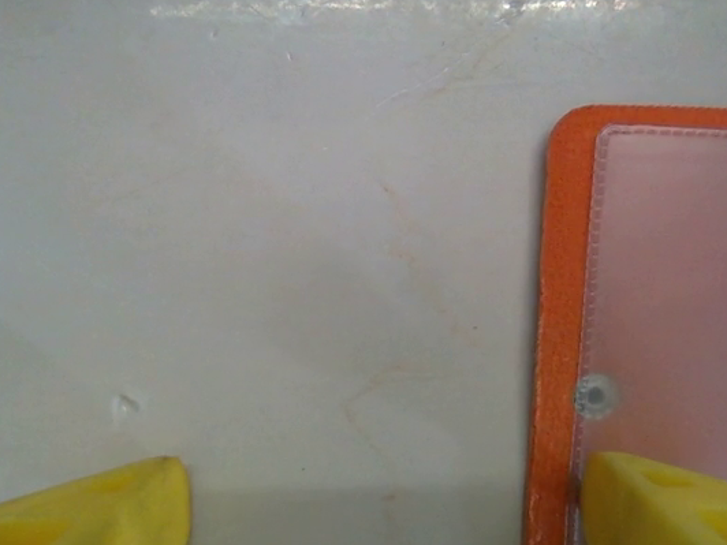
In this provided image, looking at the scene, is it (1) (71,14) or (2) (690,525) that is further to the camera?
(1) (71,14)

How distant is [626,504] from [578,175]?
2.18 inches

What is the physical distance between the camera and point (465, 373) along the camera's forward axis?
3.77 inches

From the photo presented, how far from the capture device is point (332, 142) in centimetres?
9.7

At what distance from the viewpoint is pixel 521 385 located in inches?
3.77

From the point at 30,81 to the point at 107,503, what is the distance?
0.074m

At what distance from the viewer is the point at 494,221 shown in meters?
0.097

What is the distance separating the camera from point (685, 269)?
9.7 centimetres

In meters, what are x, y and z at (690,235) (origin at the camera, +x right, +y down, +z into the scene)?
(0.060, -0.007, 0.097)

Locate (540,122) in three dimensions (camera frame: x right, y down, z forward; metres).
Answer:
(0.032, -0.027, 0.098)

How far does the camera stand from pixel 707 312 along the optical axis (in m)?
0.097

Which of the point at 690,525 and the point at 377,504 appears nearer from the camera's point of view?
the point at 690,525

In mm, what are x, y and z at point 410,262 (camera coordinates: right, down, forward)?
(8, -2, 96)

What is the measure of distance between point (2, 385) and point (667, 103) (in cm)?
13.0

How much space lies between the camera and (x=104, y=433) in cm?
9.5

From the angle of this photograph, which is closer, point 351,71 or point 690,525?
point 690,525

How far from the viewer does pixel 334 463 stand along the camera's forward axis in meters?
0.095

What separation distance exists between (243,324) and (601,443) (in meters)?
0.067

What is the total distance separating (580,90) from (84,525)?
0.342 ft

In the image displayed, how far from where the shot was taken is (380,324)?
0.096m

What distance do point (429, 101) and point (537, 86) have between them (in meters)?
0.020
